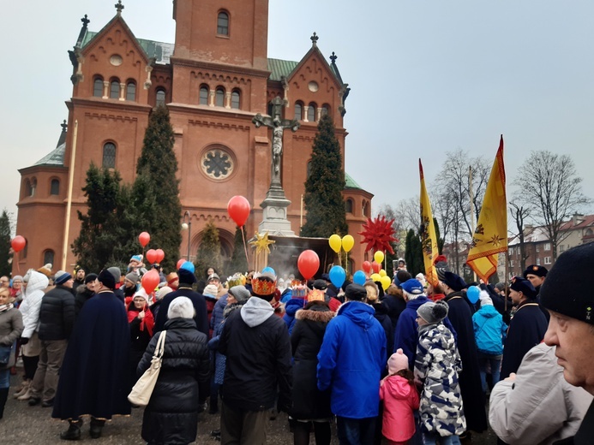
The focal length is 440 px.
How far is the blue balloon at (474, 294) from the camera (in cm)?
794.1
